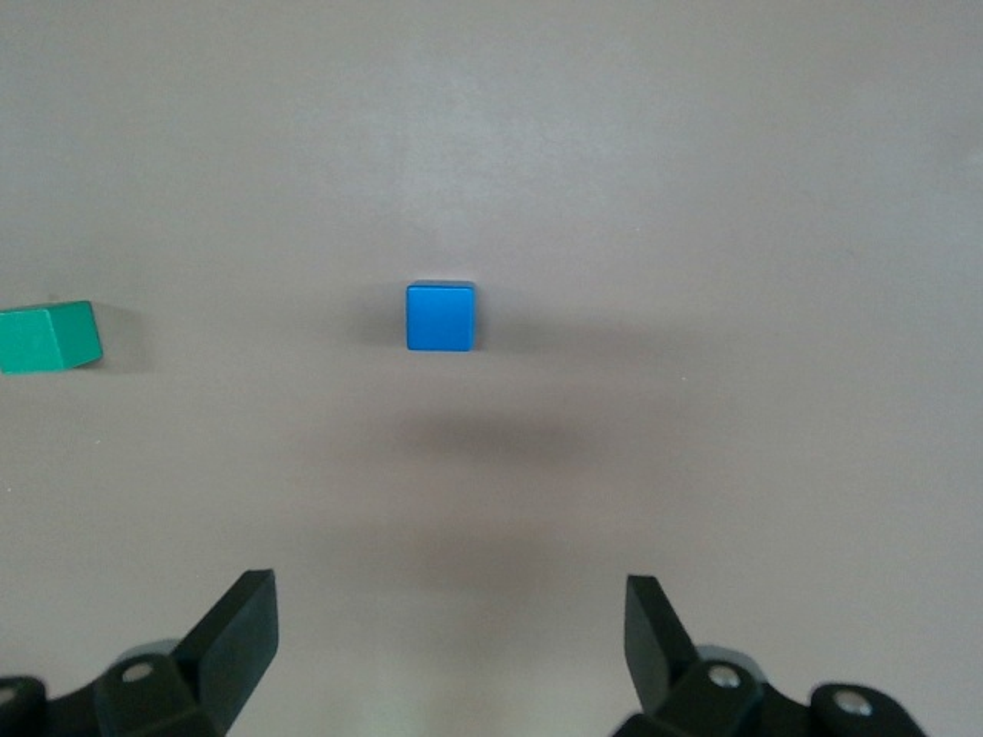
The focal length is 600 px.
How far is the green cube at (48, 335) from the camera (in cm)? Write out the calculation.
Physical span ≈ 5.1 cm
Endpoints: (45, 306), (53, 372)
Span in the image = √((53 - 45)² + (372 - 306)²) = 66 px
Depth = focal length · physical span / span in the image = 600 · 5.1 / 66 = 46.4 cm
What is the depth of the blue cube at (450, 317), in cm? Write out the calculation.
Physical span ≈ 5.3 cm
Endpoints: (406, 317), (476, 317)
Span in the image = 476 - 406 = 70 px
Depth = focal length · physical span / span in the image = 600 · 5.3 / 70 = 45.4 cm
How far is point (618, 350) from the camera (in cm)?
50.3
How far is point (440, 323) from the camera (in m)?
0.449
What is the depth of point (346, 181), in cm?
47.0
